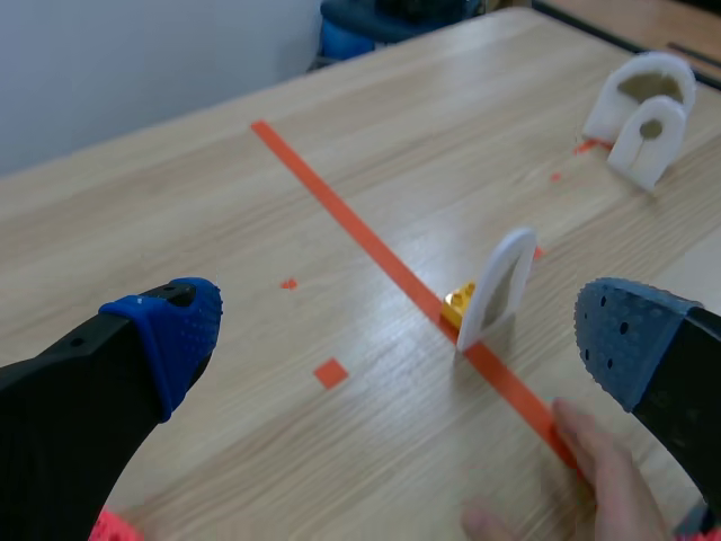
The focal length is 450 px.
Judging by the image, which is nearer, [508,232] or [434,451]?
[434,451]

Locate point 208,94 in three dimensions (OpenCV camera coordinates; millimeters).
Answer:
(-481, -572, 1361)

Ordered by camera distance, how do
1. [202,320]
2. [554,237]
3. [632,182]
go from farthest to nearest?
[632,182], [554,237], [202,320]

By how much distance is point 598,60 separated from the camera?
630mm

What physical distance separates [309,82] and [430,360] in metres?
0.415

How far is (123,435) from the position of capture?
0.084 m

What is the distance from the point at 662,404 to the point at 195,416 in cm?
28.7

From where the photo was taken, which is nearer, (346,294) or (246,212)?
(346,294)

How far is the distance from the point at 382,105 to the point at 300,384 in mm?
374

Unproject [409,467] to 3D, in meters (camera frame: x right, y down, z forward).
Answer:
(0.029, 0.122, 0.286)

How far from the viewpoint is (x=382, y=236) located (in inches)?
16.17

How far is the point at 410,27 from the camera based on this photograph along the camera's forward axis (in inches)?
54.47

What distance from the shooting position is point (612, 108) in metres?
0.479

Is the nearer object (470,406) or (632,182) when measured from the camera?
(470,406)

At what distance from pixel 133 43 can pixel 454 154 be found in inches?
40.29

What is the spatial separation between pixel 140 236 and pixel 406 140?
296 mm

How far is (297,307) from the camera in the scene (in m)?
0.361

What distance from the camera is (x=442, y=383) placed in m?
0.322

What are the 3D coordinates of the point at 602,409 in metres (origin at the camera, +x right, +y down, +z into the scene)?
(0.169, 0.093, 0.312)

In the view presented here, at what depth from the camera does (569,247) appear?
407 mm

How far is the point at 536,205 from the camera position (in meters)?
0.439

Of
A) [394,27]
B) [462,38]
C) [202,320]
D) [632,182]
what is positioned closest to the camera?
[202,320]

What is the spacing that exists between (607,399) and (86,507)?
333 mm
